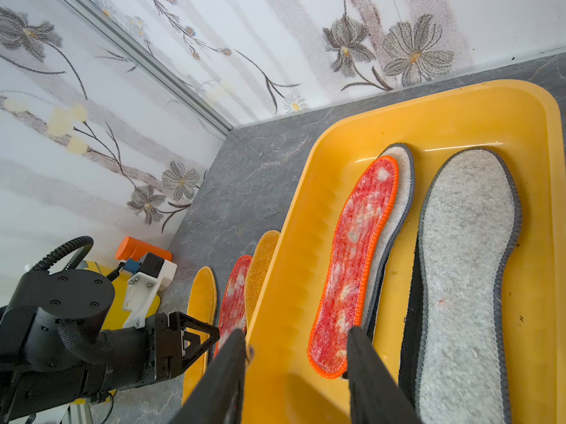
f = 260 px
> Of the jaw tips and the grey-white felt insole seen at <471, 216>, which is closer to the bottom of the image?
The jaw tips are nearer the bottom of the image than the grey-white felt insole seen at <471, 216>.
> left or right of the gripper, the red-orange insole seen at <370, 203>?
To line up with the red-orange insole seen at <370, 203>, the gripper must shift right.
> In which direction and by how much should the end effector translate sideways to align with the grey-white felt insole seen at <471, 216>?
The lateral shift required before the jaws line up with the grey-white felt insole seen at <471, 216> is 0.169 m to the right.
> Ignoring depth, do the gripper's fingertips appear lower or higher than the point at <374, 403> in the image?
In the image, the gripper's fingertips appear higher than the point at <374, 403>.
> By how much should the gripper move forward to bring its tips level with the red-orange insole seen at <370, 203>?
Depth-wise, along the approach, the red-orange insole seen at <370, 203> lies in front of the fingers by 0.218 m.
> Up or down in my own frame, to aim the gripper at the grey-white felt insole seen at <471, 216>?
In the gripper's frame, the vertical direction toward the grey-white felt insole seen at <471, 216> is down.
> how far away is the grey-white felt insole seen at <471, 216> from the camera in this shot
From the viewpoint of this photo, the grey-white felt insole seen at <471, 216> is 0.249 m away.
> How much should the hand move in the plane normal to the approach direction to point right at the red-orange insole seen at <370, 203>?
To center the red-orange insole seen at <370, 203> on the tool axis, the gripper moves 0.093 m to the right and 0.061 m down.
